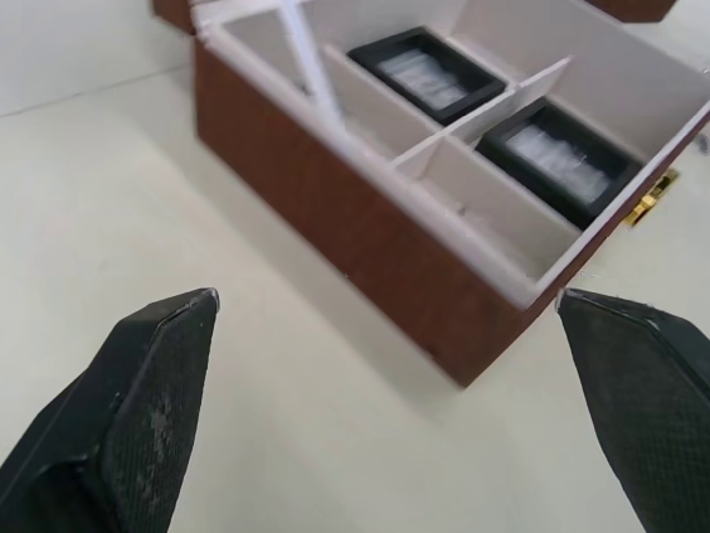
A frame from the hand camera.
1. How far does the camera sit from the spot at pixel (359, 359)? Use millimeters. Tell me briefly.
The depth of the spot at pixel (359, 359) is 187 mm.
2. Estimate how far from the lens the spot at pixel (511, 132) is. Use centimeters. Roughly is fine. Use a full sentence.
The z-distance from the camera to the spot at pixel (511, 132) is 26 cm.
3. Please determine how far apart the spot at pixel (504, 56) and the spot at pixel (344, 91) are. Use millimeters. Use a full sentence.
As the crow flies, the spot at pixel (504, 56) to the spot at pixel (344, 91) is 140 mm.
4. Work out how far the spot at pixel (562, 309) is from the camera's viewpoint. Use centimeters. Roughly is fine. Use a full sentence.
From the lens, the spot at pixel (562, 309) is about 10 cm away.
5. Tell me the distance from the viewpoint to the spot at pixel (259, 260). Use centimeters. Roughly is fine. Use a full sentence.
The spot at pixel (259, 260) lies at roughly 20 cm from the camera.
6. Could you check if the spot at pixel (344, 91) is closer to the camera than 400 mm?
yes
